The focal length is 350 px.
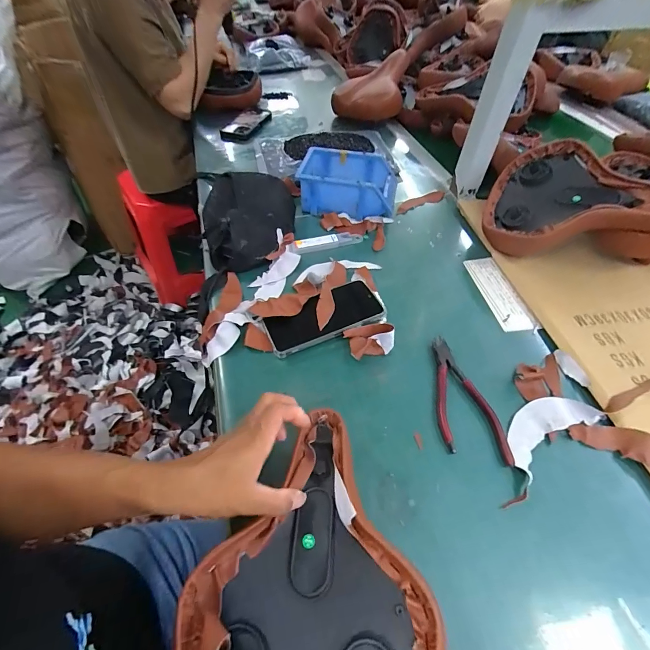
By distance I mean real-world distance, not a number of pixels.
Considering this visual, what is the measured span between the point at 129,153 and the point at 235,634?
1200 millimetres

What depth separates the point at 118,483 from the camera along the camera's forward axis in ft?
0.935

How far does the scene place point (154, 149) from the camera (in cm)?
99.5

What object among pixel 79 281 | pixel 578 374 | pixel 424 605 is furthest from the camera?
pixel 79 281

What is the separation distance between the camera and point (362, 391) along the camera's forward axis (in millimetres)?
428

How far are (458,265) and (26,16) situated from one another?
2652 mm

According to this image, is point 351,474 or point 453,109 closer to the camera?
point 351,474

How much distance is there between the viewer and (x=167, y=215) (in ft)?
4.007

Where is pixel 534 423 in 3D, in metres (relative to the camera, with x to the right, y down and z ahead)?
(0.242, 0.113, 0.408)

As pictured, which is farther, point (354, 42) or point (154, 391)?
point (354, 42)

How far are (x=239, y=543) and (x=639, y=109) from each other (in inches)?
58.03

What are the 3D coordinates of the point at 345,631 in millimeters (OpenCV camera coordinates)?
(14, 217, 251)

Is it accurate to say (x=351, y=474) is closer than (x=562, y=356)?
Yes

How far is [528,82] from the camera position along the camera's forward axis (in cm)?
80.3

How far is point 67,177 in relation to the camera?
58.16 inches

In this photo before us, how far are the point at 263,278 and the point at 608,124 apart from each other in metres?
1.234

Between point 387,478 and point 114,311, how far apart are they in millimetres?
1404

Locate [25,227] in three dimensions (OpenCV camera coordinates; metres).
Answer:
(-1.276, -0.419, 1.437)

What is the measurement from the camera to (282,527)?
0.296 m

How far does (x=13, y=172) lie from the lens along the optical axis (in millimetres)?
1267

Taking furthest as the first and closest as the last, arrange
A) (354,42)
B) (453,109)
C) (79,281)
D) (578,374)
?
(79,281)
(354,42)
(453,109)
(578,374)

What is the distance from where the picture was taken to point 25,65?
1.427 metres

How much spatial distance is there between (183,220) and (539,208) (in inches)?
43.87
